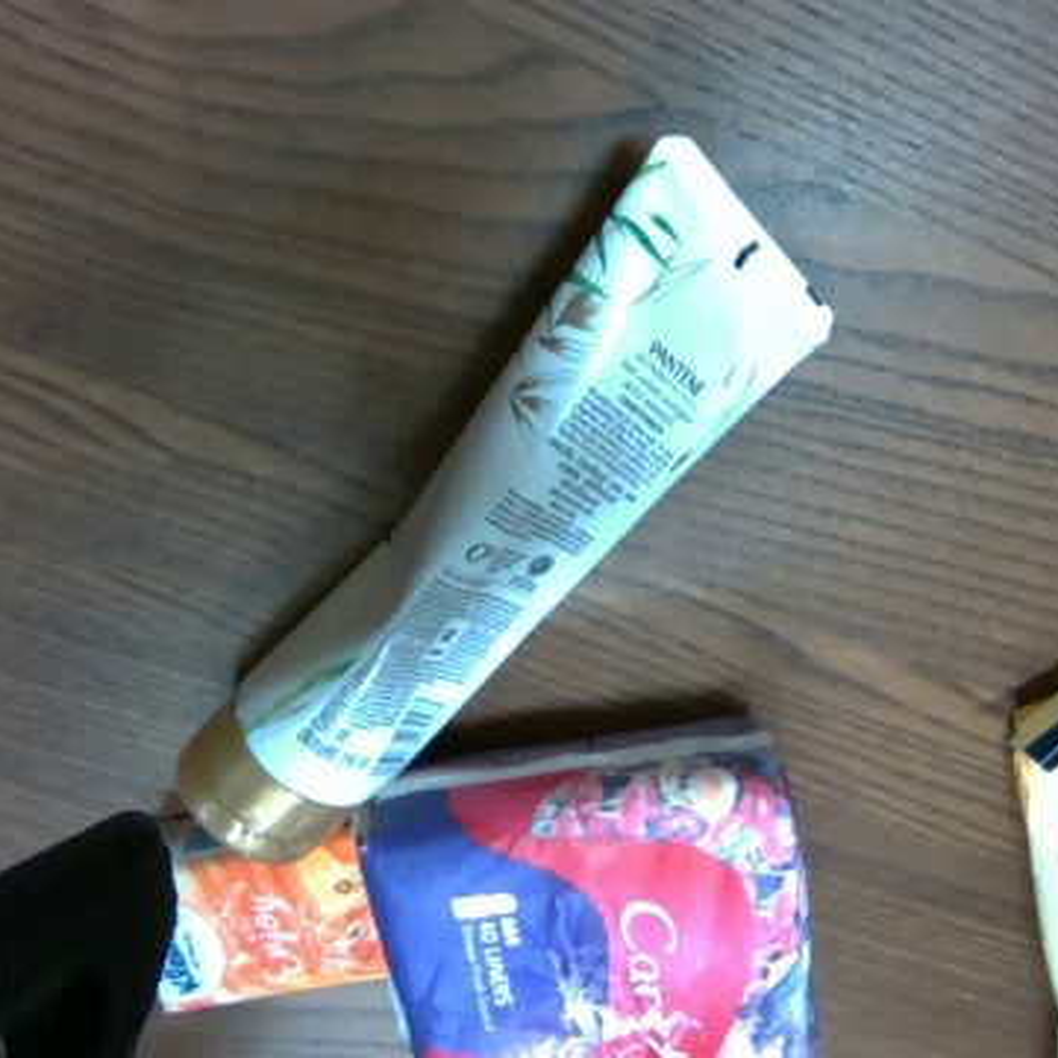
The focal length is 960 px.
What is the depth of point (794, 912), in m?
0.265
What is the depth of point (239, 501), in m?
0.269
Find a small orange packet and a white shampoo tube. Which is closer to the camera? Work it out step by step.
Small orange packet: at (274, 927), depth ≈ 28.4 cm
White shampoo tube: at (686, 318), depth ≈ 23.2 cm
Compare the depths: 23.2 < 28.4
Closer to the camera: white shampoo tube
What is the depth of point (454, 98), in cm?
24.0
